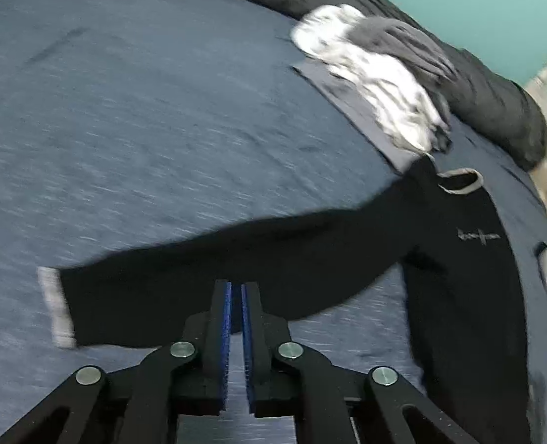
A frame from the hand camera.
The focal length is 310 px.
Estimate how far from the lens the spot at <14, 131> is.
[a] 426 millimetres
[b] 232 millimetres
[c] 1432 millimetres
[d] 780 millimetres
b
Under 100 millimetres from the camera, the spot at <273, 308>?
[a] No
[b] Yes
a
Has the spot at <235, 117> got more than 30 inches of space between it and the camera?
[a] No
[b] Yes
a
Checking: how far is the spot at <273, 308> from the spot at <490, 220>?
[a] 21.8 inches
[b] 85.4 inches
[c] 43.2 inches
a
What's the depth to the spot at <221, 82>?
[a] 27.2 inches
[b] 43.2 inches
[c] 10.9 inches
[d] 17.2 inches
d
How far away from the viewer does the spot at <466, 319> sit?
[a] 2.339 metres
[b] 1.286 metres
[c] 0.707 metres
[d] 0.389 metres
d
